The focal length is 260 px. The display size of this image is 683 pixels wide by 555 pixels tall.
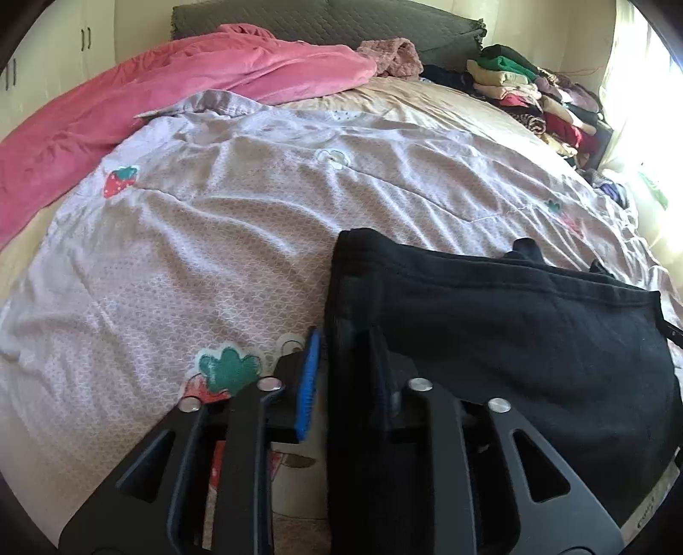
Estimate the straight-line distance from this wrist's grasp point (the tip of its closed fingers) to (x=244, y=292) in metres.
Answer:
0.06

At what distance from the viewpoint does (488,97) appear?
1.11m

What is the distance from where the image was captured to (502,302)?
0.432 feet

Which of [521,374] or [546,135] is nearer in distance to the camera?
[521,374]

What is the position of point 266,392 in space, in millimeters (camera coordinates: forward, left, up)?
(71, 22, -36)

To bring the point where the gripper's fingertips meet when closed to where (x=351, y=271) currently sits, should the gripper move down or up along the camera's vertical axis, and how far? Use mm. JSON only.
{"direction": "up", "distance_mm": 35}

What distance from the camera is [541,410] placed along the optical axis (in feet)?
0.29

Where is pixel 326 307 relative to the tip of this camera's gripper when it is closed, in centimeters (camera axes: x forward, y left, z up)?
(-0.1, 0.7, 1.7)

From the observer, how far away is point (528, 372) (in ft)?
0.33

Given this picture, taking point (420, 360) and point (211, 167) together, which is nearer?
point (420, 360)

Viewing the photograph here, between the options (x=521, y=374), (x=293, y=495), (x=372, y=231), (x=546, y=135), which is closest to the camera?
(x=293, y=495)

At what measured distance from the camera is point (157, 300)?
0.415 feet

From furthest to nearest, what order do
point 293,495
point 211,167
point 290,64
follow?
point 290,64
point 211,167
point 293,495

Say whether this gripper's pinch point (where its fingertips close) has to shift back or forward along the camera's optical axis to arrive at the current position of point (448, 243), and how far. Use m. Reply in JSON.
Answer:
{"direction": "forward", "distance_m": 0.049}

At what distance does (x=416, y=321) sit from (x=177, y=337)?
0.401 ft

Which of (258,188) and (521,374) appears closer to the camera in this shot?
(521,374)

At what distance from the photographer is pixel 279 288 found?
13.8 centimetres

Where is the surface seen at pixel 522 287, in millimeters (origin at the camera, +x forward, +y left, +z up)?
(140, -117, -10)

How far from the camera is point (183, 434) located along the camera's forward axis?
0.05 metres

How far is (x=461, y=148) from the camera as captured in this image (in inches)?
12.04

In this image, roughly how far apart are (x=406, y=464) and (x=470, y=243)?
0.531 ft

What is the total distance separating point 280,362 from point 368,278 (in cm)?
6.2

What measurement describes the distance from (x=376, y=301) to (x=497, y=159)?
1.168 ft

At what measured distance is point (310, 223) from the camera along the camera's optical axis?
6.64 inches

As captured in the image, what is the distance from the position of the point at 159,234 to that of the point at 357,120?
1.053 feet

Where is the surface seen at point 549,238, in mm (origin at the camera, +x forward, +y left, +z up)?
(215, -223, 36)

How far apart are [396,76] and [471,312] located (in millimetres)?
1417
